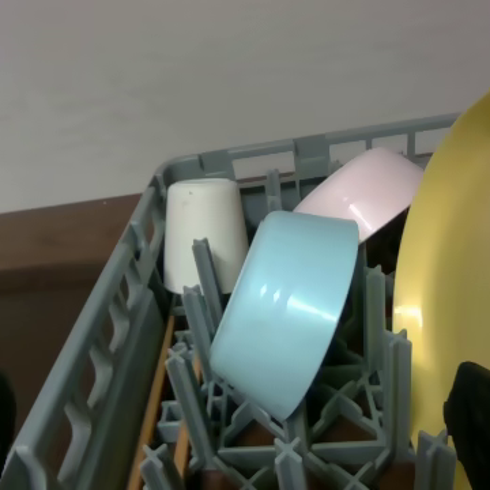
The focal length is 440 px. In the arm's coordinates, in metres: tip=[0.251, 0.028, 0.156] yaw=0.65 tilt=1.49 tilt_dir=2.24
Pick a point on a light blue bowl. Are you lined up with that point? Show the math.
Light blue bowl: at (274, 335)
Spot straight below the gripper: below the picture
Gap right in the picture ~ 0.010 m
Gap up in the picture ~ 0.093 m
Picture right, in the arm's axes = (cos(yaw), sin(yaw)) = (cos(0.65), sin(0.65)) = (0.796, 0.605)
Picture up, in the arm's axes = (-sin(yaw), cos(yaw)) = (-0.605, 0.796)
Move = gap right * picture right + gap up * picture up = 0.010 * (0.796, 0.605) + 0.093 * (-0.605, 0.796) = (-0.048, 0.080) m
New position = tip + move = (0.251, 0.028) + (-0.048, 0.080) = (0.203, 0.108) m
Distance to move = sqrt((-0.048)**2 + 0.080**2) = 0.093 m
Lined up (within 0.02 m)? 0.093 >= 0.02, so no
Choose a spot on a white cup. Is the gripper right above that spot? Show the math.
White cup: at (204, 204)
Spot straight below the gripper: below the picture
Gap right in the picture ~ -0.028 m
Gap up in the picture ~ 0.236 m
Picture right, in the arm's axes = (cos(yaw), sin(yaw)) = (cos(0.65), sin(0.65)) = (0.796, 0.605)
Picture up, in the arm's axes = (-sin(yaw), cos(yaw)) = (-0.605, 0.796)
Move = gap right * picture right + gap up * picture up = -0.028 * (0.796, 0.605) + 0.236 * (-0.605, 0.796) = (-0.165, 0.171) m
New position = tip + move = (0.251, 0.028) + (-0.165, 0.171) = (0.086, 0.199) m
Distance to move = sqrt((-0.165)**2 + 0.171**2) = 0.238 m
Lined up (within 0.02 m)? 0.238 >= 0.02, so no
